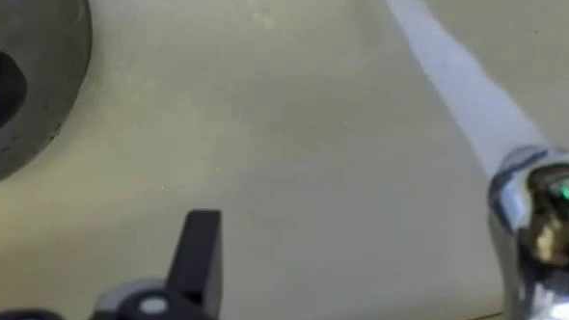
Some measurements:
1. Not the pixel distance, the real one: how far is pixel (x=210, y=143) from pixel (x=400, y=100) (m)? Tell me briefly.
About 0.144 m apart.
2. Can you tell how far pixel (x=400, y=100) is from the camera (m)? Tell me briefly.
Somewhere near 0.522 m.
3. What distance is pixel (x=33, y=146) from the camera at (m)? Answer in a sentence.
Pixel (x=33, y=146) sits about 0.419 m away.
4. What is the distance between the camera and pixel (x=306, y=140) (m)? Tell me briefly.
0.528 m.
5. Does pixel (x=38, y=94) sit beyond the 0.9 m mark from the camera? Answer yes or no.
no
6. Which would the camera see as farther away: pixel (x=182, y=308) or pixel (x=328, y=168)? Answer in a sentence.
That would be pixel (x=328, y=168).
7. Pixel (x=210, y=143) — depth (m)? Tell me briefly.
0.523 m or so.
